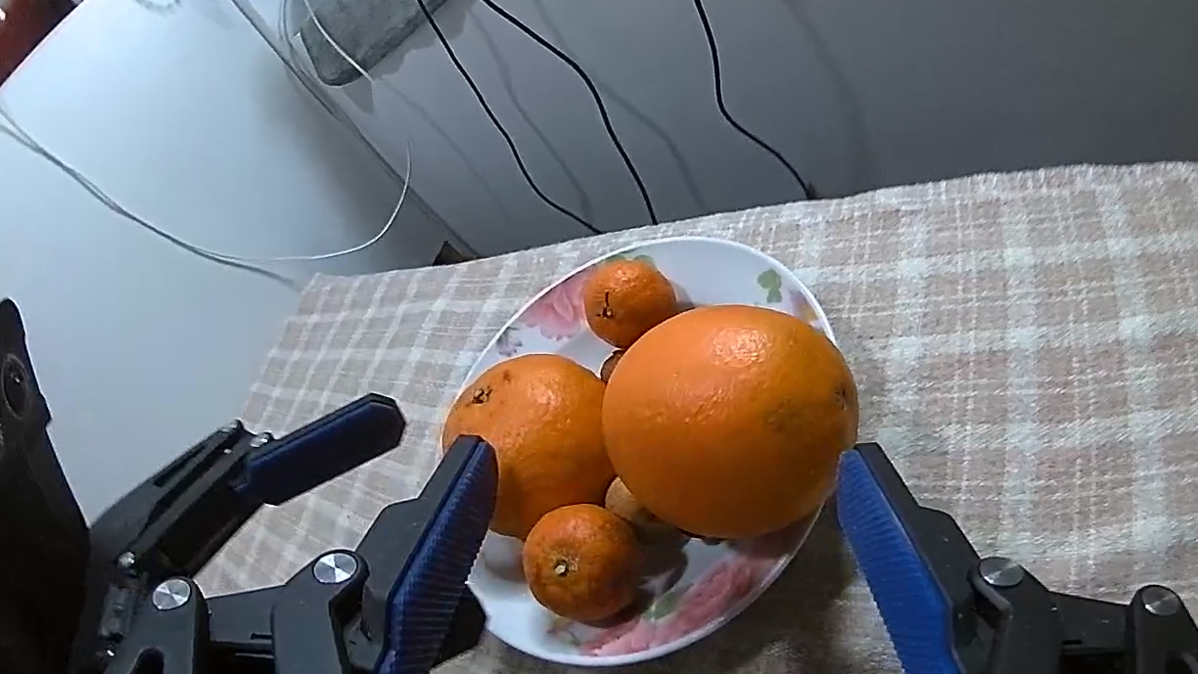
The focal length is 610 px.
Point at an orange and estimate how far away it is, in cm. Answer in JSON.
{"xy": [731, 416], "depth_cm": 13.9}
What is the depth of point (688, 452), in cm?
14.4
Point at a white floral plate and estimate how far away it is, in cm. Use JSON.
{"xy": [698, 583], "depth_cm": 17.7}
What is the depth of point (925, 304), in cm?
22.4
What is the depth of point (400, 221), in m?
0.667
